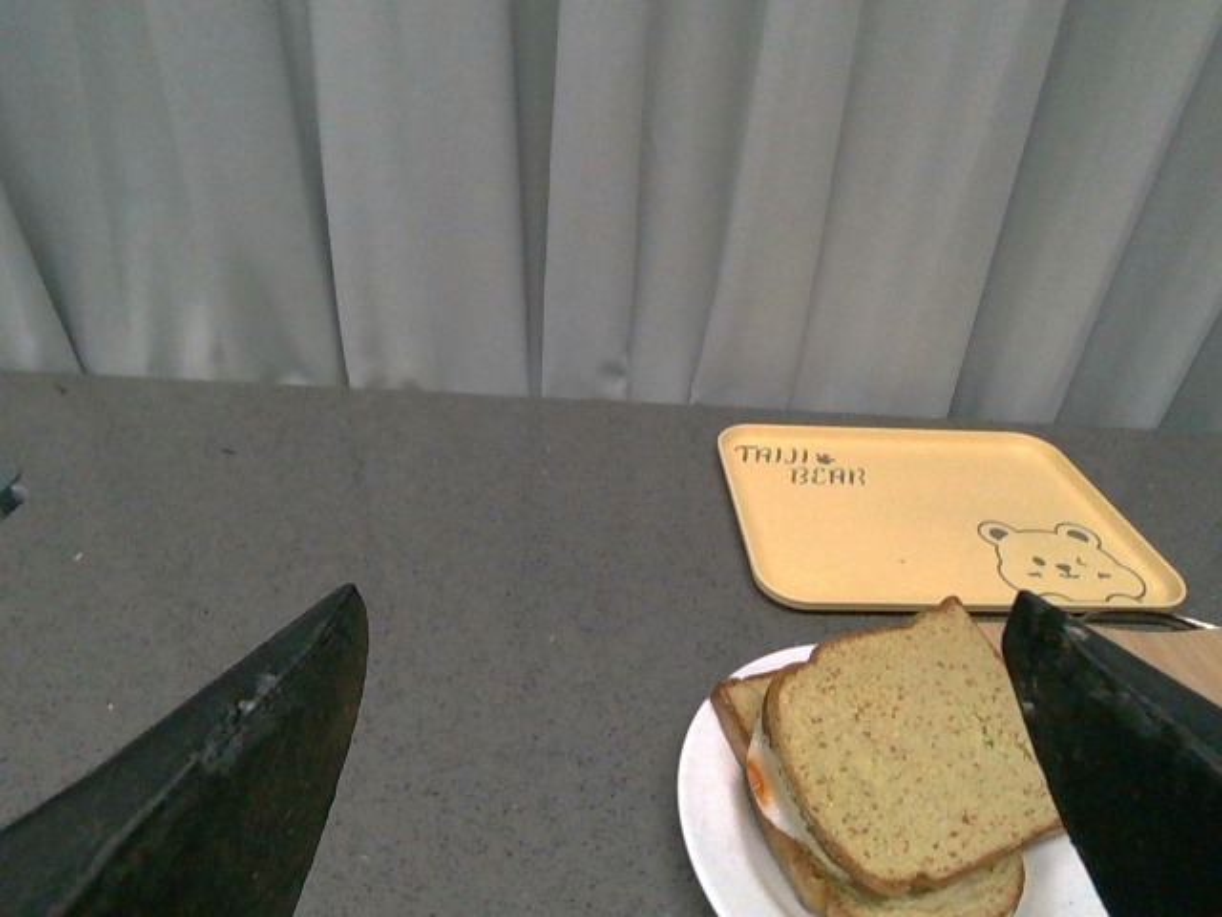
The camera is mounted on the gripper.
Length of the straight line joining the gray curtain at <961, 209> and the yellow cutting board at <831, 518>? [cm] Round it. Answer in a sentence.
distance from the gray curtain at <961, 209> to the yellow cutting board at <831, 518> is roughly 28cm
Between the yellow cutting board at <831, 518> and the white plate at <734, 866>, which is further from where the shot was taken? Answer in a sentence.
Of the pair the white plate at <734, 866> and the yellow cutting board at <831, 518>, the one farther out is the yellow cutting board.
